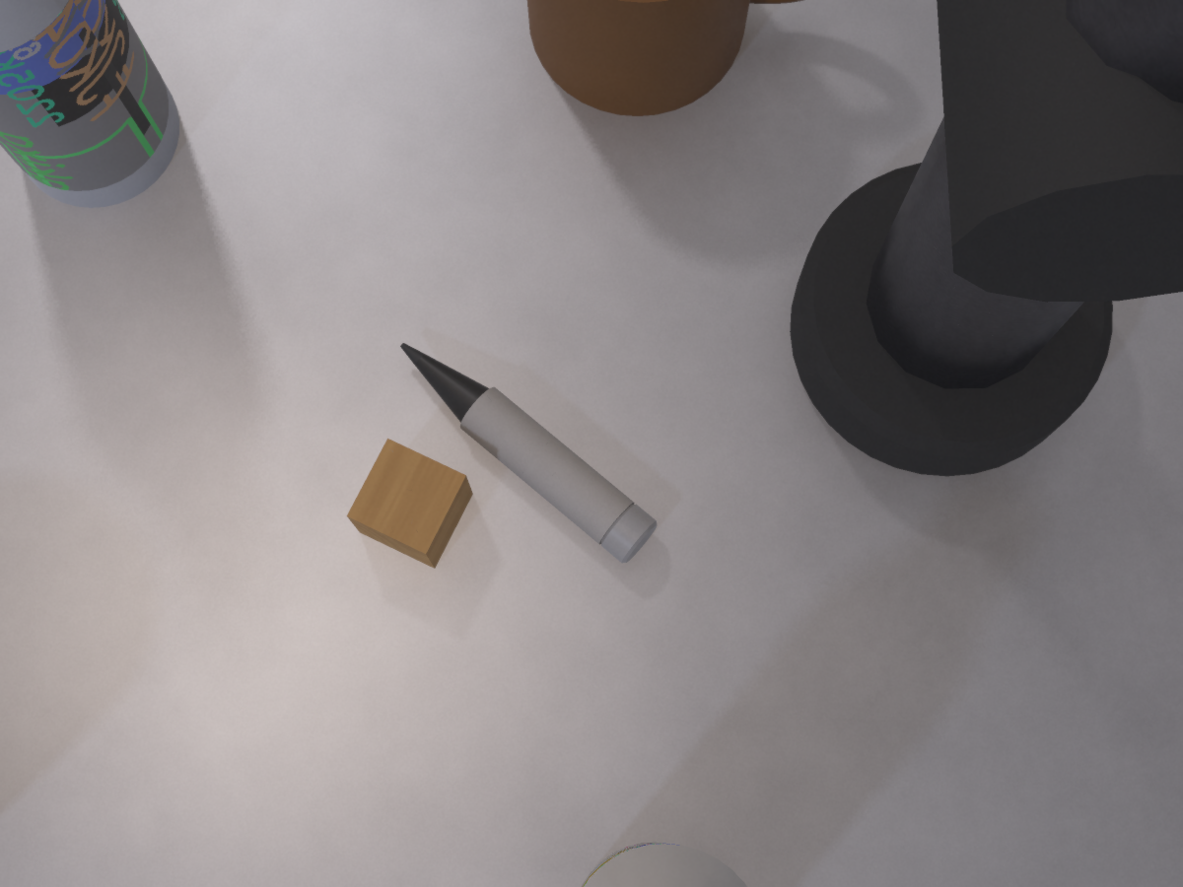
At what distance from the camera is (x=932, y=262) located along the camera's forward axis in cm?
43.2

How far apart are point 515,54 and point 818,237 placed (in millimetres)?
135

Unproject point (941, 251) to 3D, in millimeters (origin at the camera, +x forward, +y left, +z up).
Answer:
(422, -93, 51)

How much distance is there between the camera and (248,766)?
1.676 feet

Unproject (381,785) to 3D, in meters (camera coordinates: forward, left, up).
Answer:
(0.509, 0.068, -0.110)

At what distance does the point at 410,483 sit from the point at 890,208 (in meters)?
0.180

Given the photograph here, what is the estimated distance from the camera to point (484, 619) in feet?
1.712

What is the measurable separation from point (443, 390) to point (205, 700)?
12.7 centimetres

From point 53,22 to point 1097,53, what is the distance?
0.291m

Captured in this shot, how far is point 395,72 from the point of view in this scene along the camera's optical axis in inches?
22.41

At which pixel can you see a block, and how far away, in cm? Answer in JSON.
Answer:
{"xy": [410, 503], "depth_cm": 50.2}

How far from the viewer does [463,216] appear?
1.824 ft

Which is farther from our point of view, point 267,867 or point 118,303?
point 118,303

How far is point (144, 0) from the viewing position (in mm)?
577

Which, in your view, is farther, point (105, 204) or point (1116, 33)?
point (105, 204)

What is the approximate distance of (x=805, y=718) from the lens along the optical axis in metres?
0.513

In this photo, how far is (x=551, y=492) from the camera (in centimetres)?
51.7
